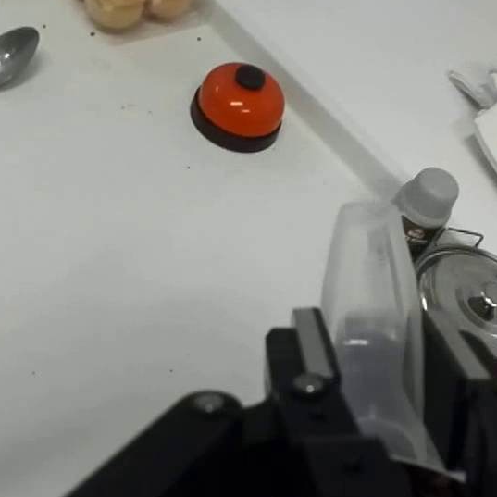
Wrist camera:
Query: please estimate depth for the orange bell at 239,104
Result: 47.9 centimeters
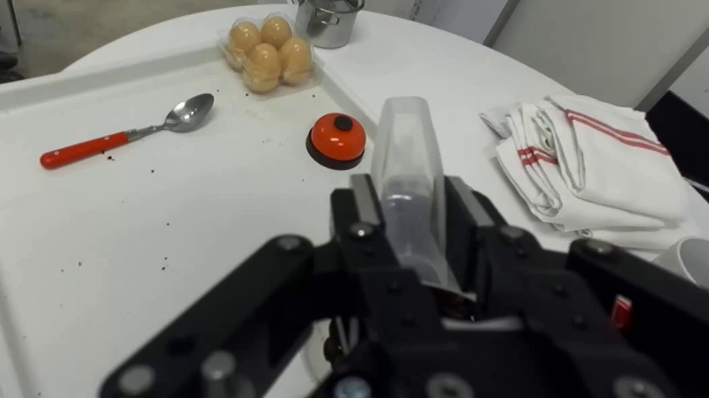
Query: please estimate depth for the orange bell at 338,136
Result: 55.4 centimeters
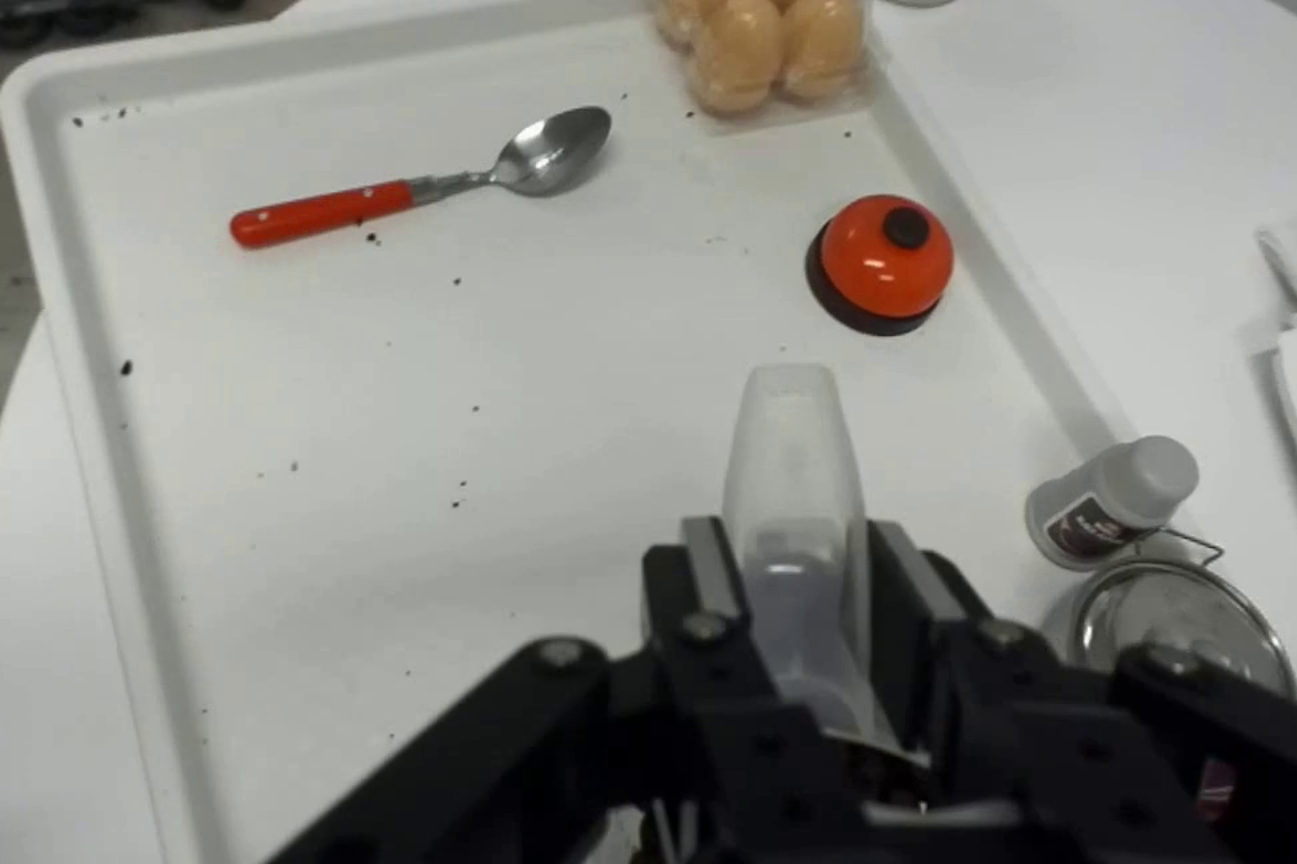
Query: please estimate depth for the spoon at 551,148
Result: 48.1 centimeters
